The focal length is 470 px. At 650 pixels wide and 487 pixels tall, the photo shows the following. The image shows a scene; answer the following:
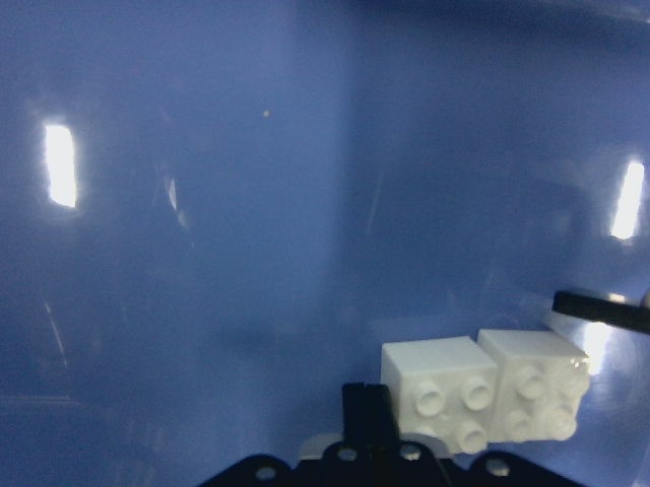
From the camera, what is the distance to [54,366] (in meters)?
0.137

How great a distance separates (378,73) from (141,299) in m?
0.095

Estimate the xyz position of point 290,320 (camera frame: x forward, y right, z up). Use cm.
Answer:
(14.9, -1.2, -2.4)

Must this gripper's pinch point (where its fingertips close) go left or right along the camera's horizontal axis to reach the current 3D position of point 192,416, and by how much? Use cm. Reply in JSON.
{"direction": "left", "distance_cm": 5.6}

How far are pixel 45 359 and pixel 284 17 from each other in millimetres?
118

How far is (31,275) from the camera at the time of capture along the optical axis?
0.424ft

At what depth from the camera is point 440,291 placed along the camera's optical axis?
15.8cm

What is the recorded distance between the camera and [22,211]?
12.4 centimetres

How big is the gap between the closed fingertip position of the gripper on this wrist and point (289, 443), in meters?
0.027

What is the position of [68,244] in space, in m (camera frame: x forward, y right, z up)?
(0.129, -0.071, 0.000)

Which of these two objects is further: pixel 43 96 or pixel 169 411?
pixel 169 411

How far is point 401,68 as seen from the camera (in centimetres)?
13.5

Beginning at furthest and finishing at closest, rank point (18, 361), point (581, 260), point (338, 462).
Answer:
point (581, 260) > point (18, 361) > point (338, 462)

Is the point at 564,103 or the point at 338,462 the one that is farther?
the point at 564,103

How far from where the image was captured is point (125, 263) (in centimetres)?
13.4

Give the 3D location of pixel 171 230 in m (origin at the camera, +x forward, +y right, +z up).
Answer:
(0.134, -0.044, 0.004)

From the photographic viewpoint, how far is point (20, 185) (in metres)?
0.123

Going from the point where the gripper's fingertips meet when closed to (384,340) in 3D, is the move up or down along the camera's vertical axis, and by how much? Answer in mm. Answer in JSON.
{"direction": "up", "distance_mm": 26}

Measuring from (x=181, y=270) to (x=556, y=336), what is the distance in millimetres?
127

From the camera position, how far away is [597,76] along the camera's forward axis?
149 millimetres

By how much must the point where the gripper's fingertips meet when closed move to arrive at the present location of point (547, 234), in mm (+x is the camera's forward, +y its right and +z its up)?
(0, 63, 61)

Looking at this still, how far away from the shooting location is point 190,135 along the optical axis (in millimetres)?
128

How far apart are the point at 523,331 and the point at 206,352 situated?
0.353ft

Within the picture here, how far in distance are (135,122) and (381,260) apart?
8.2cm

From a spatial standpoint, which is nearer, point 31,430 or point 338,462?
point 338,462

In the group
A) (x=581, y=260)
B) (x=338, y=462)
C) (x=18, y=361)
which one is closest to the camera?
(x=338, y=462)

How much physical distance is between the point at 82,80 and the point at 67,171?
24 millimetres
